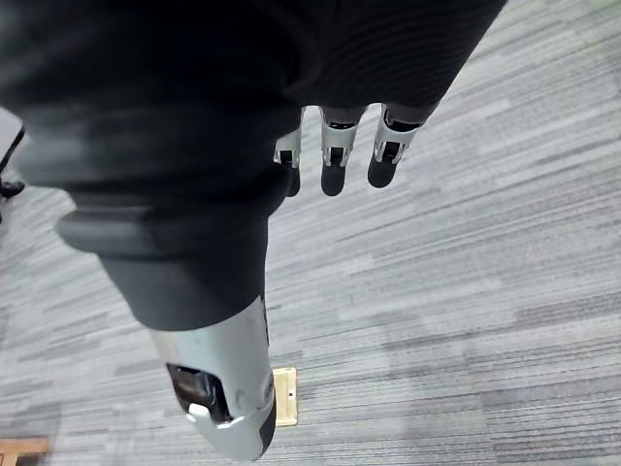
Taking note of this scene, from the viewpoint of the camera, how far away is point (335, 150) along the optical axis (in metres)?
0.155

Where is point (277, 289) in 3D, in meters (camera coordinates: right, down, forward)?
(-0.065, 0.123, 0.784)

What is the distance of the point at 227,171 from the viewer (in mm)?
46

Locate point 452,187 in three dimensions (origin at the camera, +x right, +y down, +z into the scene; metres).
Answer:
(0.351, -0.130, 0.687)

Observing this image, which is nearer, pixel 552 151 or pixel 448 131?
pixel 552 151

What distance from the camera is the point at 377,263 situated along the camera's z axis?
0.685 m

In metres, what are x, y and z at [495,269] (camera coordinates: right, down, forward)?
(0.374, 0.050, 0.570)

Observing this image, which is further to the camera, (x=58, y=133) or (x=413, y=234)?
(x=413, y=234)

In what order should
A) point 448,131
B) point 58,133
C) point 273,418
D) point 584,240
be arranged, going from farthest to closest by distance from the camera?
point 448,131
point 584,240
point 273,418
point 58,133

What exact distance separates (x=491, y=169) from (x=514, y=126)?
0.412 ft

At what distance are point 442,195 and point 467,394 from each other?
1.371ft

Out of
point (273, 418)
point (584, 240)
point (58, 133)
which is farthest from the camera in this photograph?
point (584, 240)

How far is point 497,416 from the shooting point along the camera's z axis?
18.70 inches

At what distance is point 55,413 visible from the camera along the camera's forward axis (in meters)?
0.967

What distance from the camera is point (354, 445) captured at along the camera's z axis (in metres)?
0.546

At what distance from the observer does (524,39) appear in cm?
78.2

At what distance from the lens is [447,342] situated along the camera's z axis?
1.818 feet

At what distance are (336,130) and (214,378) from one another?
12.6 centimetres

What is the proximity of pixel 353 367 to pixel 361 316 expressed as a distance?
0.105 metres

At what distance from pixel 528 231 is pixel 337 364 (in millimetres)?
465

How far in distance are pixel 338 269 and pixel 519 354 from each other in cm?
38.3

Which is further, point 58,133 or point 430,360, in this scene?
point 430,360

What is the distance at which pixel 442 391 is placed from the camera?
0.524 metres
